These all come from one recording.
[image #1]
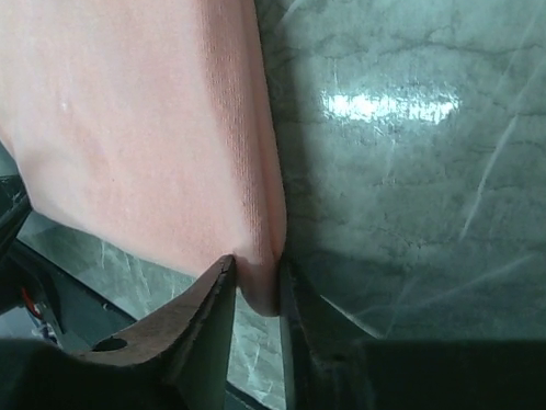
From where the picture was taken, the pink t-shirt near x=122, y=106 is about 0.16m away.
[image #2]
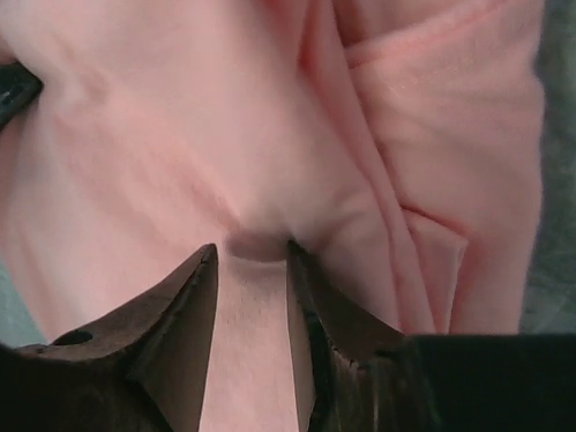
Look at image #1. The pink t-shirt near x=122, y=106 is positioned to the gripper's left.
